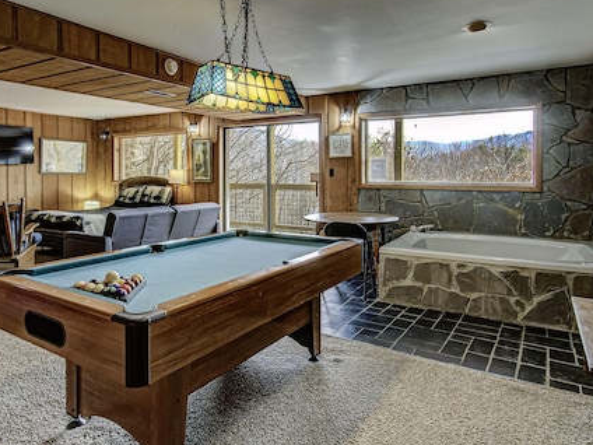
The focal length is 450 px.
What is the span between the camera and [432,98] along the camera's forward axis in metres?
6.04

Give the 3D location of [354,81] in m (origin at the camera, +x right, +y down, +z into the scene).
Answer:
(0.73, -1.82, 5.94)

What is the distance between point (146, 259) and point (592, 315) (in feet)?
8.49

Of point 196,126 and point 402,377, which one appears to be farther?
point 196,126

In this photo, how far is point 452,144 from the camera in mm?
6051

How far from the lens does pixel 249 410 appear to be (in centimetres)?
237

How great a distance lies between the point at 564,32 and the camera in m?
4.14

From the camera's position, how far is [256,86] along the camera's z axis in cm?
276

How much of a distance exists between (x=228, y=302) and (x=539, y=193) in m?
4.92

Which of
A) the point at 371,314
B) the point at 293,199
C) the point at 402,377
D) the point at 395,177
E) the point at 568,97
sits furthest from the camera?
the point at 293,199

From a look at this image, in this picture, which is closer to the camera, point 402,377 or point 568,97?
point 402,377

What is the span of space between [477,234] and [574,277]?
1.88m

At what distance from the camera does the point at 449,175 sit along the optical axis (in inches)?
239

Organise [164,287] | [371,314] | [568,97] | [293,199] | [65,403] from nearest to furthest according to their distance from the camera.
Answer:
[164,287]
[65,403]
[371,314]
[568,97]
[293,199]

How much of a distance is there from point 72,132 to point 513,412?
9.23m

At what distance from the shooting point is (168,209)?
588cm

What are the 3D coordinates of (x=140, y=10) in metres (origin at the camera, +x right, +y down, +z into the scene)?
(-1.16, -1.57, 3.23)

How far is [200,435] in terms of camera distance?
6.94 ft

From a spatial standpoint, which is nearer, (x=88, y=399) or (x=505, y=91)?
(x=88, y=399)

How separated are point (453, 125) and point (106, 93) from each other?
14.1ft

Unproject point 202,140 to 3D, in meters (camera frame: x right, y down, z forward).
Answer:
(-1.72, -1.47, 7.97)

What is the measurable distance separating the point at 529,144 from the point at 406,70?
1714 millimetres

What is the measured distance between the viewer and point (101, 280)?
202 cm
